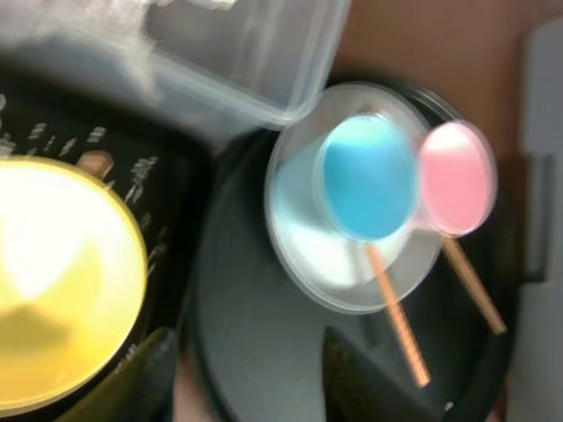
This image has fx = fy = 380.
estimated depth of point (445, 162) (cm): 27.4
point (534, 380) z-depth (cm): 41.6
camera distance point (469, 49) minus point (106, 22) (cm): 23.3
point (431, 223) to point (194, 45) dist (cm): 21.4
line length point (445, 162) to point (469, 49) (cm): 24.2
point (194, 45) distance to camera (cm): 27.7
distance camera to point (221, 145) (cm): 26.8
depth at point (431, 223) (cm): 27.5
